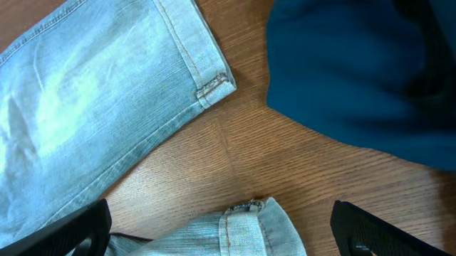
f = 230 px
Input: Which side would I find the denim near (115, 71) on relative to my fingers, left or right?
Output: With the gripper as reference, the denim near (115, 71) sits to the left.
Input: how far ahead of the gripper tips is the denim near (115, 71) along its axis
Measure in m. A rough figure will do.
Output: Only counting the approach direction, the denim near (115, 71) is forward of the fingertip plane by 0.18 m.
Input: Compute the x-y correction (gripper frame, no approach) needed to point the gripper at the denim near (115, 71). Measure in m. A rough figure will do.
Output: The in-plane displacement from the gripper axis to the denim near (115, 71) amounts to 0.12 m to the left and 0.02 m up.
